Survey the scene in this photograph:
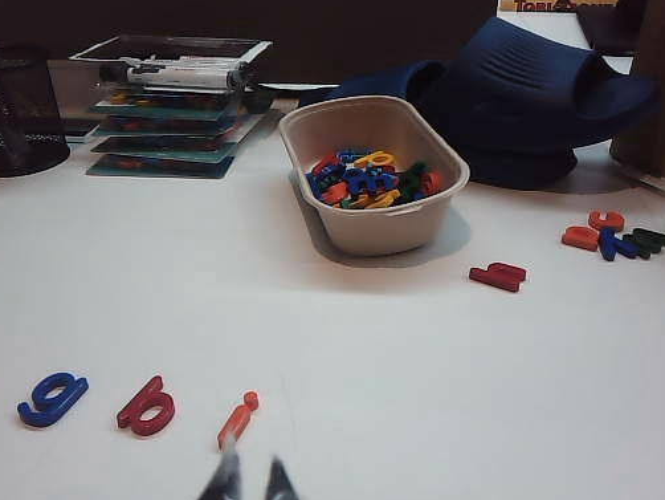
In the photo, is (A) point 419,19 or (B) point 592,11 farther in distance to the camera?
(B) point 592,11

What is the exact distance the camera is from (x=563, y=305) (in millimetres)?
375

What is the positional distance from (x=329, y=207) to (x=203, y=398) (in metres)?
0.145

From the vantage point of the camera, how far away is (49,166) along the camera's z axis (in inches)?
22.18

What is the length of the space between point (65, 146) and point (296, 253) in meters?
0.304

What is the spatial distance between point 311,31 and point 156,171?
25.2 centimetres

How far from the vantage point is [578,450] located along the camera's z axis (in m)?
0.282

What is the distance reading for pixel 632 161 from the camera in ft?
1.755

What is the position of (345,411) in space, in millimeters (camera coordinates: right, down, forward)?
(6, 80, 302)

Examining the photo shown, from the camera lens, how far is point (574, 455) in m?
0.280

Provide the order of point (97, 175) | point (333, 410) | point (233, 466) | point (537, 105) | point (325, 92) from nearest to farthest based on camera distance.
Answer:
point (233, 466)
point (333, 410)
point (537, 105)
point (97, 175)
point (325, 92)

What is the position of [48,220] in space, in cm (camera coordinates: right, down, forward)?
(-22.7, -2.3, 47.5)

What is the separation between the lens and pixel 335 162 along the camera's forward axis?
1.718 ft

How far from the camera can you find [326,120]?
0.531 m

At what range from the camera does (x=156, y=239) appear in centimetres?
44.8

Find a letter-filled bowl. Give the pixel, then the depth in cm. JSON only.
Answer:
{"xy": [380, 230], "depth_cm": 39.4}

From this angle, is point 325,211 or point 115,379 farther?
point 325,211

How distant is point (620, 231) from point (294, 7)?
1.355 feet
